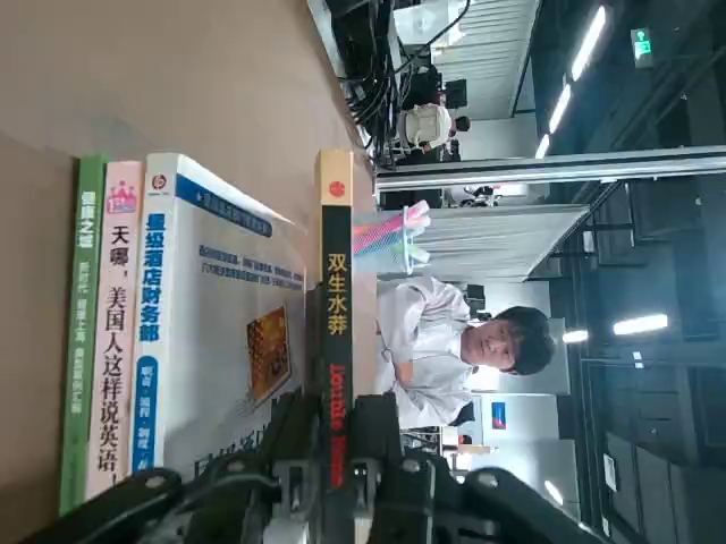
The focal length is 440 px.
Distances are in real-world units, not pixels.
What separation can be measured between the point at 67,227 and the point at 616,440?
22.375 ft

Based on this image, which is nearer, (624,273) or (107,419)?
(107,419)

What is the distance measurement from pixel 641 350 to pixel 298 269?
572.1 cm

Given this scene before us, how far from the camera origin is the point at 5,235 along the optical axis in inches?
5.85

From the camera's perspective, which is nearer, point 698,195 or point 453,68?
point 698,195

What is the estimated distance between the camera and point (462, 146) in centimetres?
612.8

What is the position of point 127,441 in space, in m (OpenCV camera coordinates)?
(-0.088, 0.061, 0.161)

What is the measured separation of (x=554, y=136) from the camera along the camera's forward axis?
5682mm

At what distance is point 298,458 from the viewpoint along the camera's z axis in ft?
0.351

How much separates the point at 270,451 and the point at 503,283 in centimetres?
709.4

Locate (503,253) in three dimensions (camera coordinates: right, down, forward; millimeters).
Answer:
(1870, -320, 6006)

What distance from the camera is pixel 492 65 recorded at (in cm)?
580.9

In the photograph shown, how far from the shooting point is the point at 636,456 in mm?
5135

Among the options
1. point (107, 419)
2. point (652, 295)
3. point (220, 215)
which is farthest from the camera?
point (652, 295)

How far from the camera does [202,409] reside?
184 mm

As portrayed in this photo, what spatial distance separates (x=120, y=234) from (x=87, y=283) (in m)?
0.023

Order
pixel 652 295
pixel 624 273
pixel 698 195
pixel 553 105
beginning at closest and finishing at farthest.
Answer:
pixel 698 195 < pixel 652 295 < pixel 624 273 < pixel 553 105

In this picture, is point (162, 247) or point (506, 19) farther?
point (506, 19)

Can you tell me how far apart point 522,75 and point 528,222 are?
7.084 ft

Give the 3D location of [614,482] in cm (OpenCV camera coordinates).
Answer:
(333.1, 276.9, 584.5)

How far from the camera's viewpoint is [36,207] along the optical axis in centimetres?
16.0

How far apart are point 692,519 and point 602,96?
4.467m

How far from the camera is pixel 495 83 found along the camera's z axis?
597.6cm
